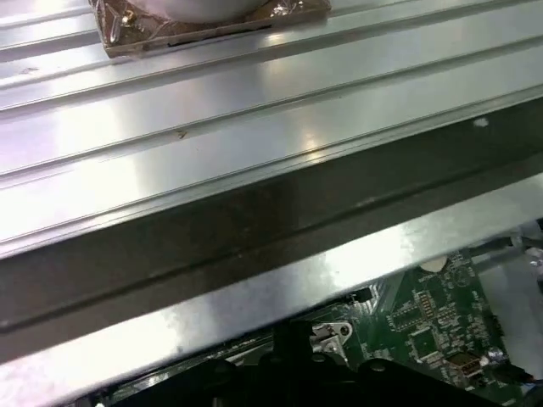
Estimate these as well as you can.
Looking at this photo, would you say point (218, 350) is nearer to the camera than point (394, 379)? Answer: no
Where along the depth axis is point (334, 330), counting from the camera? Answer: I'd estimate 19.3 cm.
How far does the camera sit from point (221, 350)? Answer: Approximately 18.4 cm.
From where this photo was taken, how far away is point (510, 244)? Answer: The camera is 23.6 cm from point (510, 244).
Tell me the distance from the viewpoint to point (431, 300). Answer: Looks like 20.7 cm.
